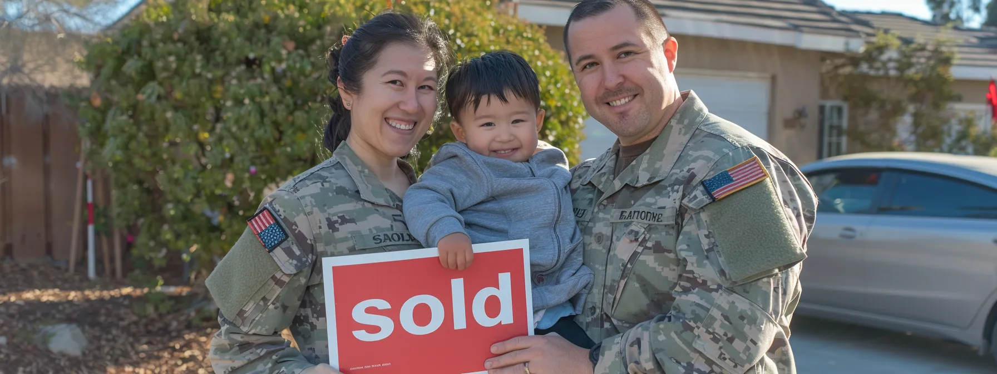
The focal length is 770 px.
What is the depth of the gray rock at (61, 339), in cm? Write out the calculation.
Opposite edges: (35, 334), (88, 344)
Physical size ≈ 37.7 cm
Size in pixels = √((88 − 35)² + (344 − 334)²) = 54 px
Distance = focal length × physical size ÷ size in pixels = 770 × 37.7 ÷ 54 = 537.6 cm
